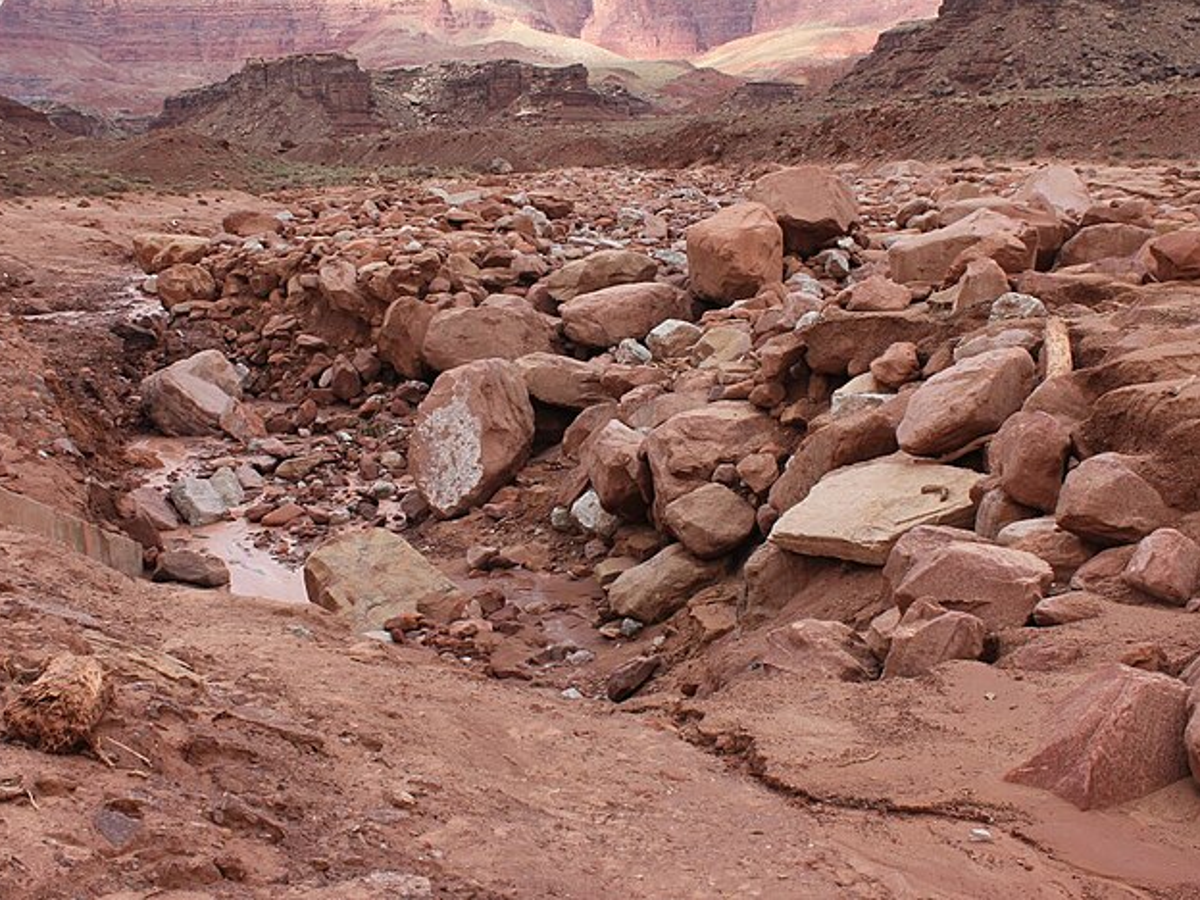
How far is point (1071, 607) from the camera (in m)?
3.961
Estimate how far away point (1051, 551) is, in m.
4.438
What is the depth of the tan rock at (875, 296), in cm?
731.6
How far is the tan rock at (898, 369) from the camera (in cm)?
653.9
